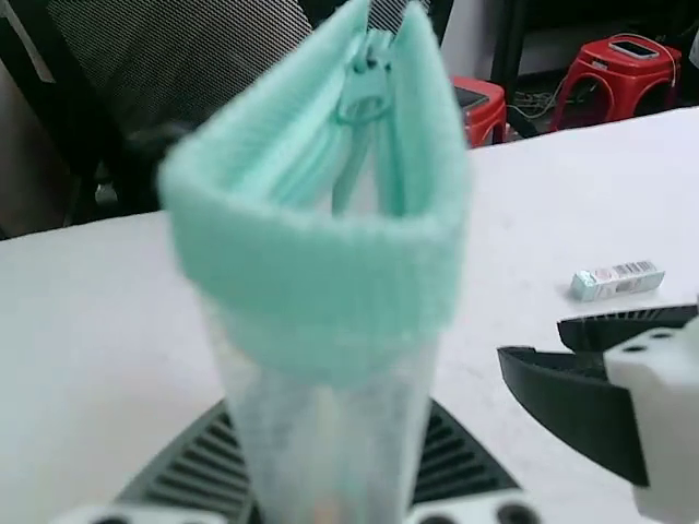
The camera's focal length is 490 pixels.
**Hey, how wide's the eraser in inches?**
about 0.8 in

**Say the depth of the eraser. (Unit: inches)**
about 13.0 in

